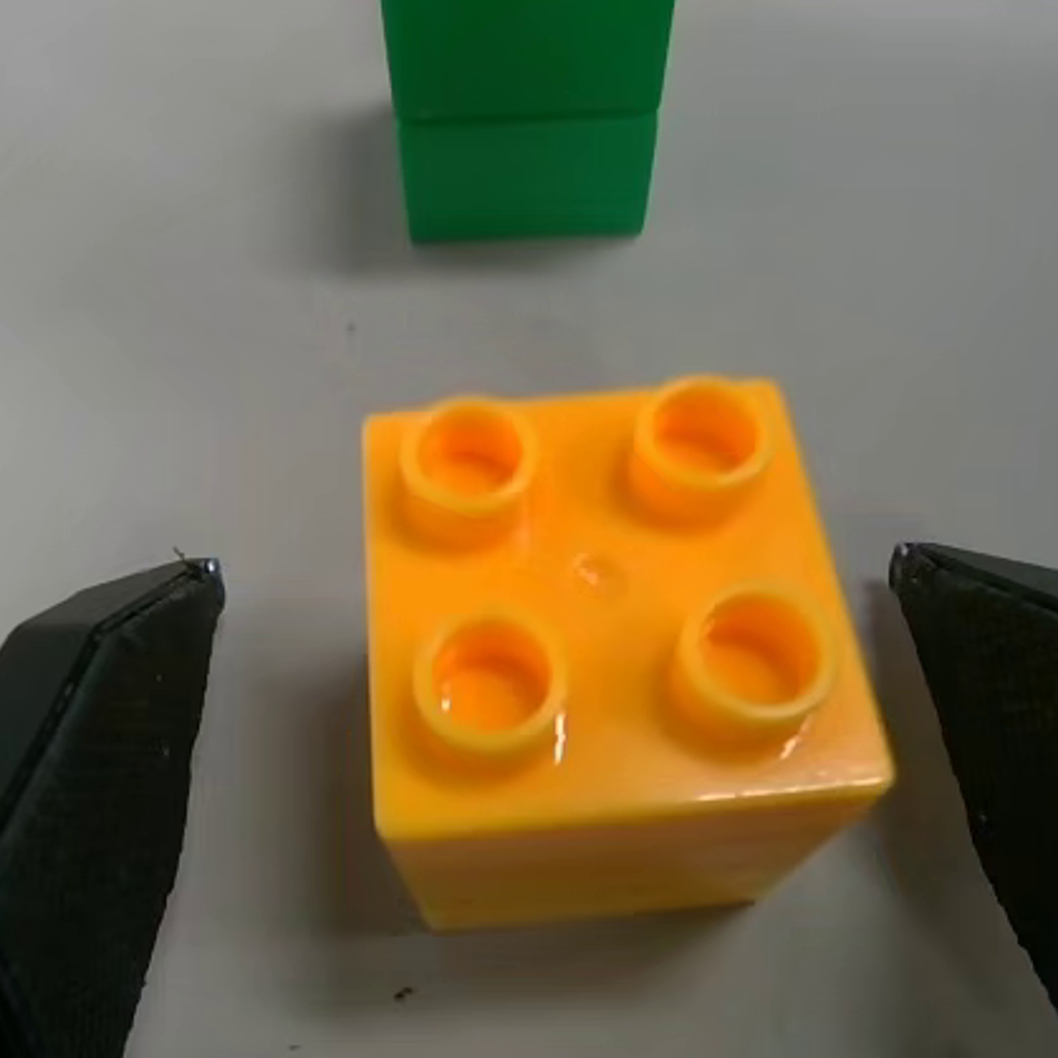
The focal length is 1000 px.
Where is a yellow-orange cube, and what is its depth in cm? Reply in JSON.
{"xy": [612, 647], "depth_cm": 7.5}
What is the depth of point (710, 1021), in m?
0.085
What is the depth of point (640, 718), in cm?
7.1
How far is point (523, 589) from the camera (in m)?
0.077
